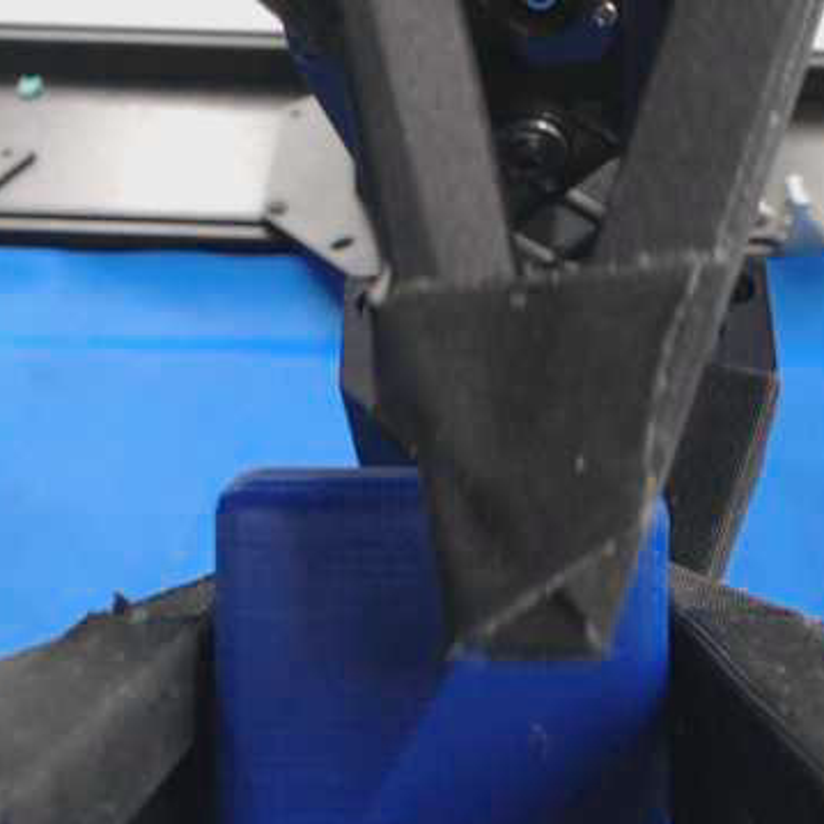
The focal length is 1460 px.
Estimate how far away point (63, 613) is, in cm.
49.9
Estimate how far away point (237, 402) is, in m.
0.570
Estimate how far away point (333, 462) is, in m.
0.550
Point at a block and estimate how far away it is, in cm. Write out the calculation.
Pixel: (412, 735)
Edges: (216, 693), (664, 693)
Size in the image = 664 - 216 = 448 px
Real size: about 4.1 cm
Distance = focal length * real size / size in the image = 1460 * 4.1 / 448 = 13.4 cm
